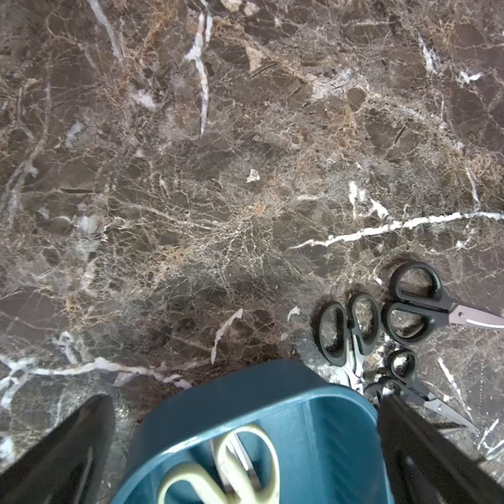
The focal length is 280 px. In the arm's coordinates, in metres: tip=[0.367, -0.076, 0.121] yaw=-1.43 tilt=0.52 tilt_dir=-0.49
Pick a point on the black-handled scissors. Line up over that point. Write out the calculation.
Black-handled scissors: at (439, 312)
Where the gripper would land: (195, 319)
Gap right in the image ≈ 0.217 m
Gap up in the image ≈ -0.011 m (measured parallel to the ground, though from here the point appears above the landing spot)
Image right, in the arm's axes = (cos(yaw), sin(yaw)) = (cos(-1.43), sin(-1.43)) = (0.140, -0.990)
Image up, in the arm's axes = (-sin(yaw), cos(yaw)) = (0.990, 0.140)
Move = gap right * image right + gap up * image up = 0.217 * (0.140, -0.990) + (-0.011) * (0.990, 0.140) = (0.019, -0.216) m
New position = tip + move = (0.367, -0.076) + (0.019, -0.216) = (0.386, -0.292) m
Length of the move = sqrt(0.019^2 + (-0.216)^2) = 0.217 m
Lined up before moving (within 0.02 m)? 0.217 >= 0.02, so no
